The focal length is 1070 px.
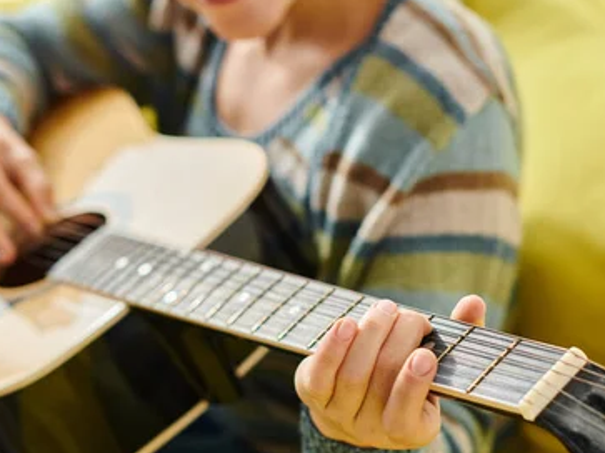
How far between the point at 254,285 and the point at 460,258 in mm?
160

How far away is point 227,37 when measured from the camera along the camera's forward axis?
895 millimetres

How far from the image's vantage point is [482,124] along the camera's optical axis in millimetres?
825

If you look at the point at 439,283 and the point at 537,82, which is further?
the point at 537,82

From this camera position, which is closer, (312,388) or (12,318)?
(312,388)

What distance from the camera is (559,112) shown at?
3.36 ft

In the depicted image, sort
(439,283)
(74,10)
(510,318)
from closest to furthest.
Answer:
1. (439,283)
2. (510,318)
3. (74,10)

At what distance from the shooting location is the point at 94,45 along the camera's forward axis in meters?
1.20

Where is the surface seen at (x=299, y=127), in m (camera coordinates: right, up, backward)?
(0.00, 0.08, -0.92)

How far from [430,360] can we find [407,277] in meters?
0.23

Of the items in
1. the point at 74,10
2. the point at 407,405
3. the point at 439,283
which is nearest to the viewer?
the point at 407,405

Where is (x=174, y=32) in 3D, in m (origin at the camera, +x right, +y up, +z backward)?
(-0.14, 0.21, -1.15)

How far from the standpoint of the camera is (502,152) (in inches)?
32.6

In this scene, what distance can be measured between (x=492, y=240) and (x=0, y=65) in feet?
2.07

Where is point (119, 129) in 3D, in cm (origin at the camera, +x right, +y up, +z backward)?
(-19, 10, -111)

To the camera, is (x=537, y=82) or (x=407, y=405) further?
(x=537, y=82)

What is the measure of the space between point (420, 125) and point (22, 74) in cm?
54

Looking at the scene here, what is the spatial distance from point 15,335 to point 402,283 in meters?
0.33

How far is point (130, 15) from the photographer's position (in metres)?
1.17

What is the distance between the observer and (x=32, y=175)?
102cm

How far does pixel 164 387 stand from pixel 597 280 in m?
0.37

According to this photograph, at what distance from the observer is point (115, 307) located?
2.70 feet

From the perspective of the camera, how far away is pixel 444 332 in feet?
2.02
